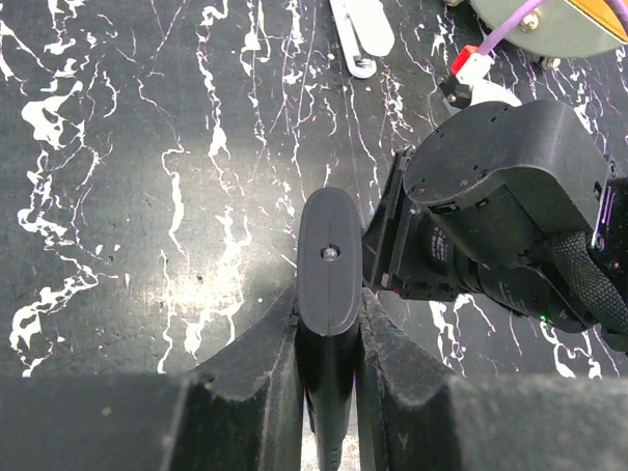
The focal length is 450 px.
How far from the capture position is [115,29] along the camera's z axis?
377 mm

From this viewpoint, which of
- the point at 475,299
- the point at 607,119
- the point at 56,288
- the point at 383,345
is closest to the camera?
the point at 383,345

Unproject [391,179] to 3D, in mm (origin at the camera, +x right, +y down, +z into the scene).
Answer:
(56, -40, 320)

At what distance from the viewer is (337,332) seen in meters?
0.094

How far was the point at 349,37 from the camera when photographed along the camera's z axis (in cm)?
44.7

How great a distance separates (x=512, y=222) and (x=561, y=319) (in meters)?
0.064

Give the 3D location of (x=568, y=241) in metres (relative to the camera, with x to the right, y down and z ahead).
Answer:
(0.104, 0.002, 0.177)

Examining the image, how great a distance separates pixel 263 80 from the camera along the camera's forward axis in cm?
41.4

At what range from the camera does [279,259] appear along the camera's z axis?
0.374m

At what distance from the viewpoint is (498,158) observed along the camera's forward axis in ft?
0.542

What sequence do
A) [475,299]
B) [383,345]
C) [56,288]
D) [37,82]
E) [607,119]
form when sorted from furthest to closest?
[607,119] → [475,299] → [37,82] → [56,288] → [383,345]

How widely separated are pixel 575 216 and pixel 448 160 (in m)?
0.054

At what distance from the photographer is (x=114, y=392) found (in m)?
0.034

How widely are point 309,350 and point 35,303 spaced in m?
0.276

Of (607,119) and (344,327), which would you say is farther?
(607,119)

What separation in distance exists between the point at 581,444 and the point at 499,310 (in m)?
0.449

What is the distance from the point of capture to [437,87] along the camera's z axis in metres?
0.492

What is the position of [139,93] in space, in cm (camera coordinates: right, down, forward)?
(-14.0, -11.4, 36.9)

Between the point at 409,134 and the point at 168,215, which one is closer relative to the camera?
the point at 168,215

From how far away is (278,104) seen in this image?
16.28 inches

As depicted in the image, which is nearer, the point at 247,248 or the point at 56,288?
the point at 56,288

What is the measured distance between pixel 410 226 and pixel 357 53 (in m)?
0.238

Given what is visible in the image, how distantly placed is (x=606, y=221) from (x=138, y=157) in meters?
0.317
